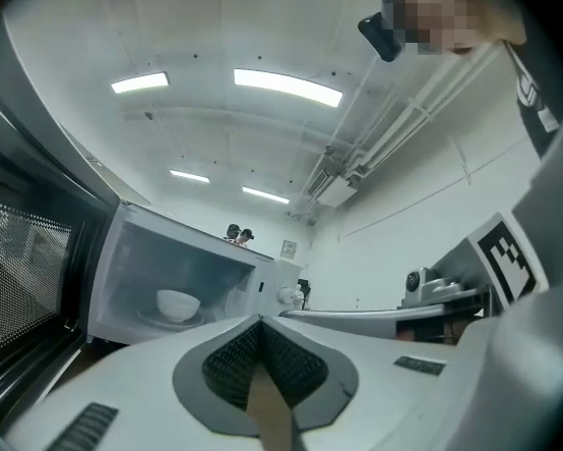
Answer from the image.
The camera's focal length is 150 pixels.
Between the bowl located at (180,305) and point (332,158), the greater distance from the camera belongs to point (332,158).
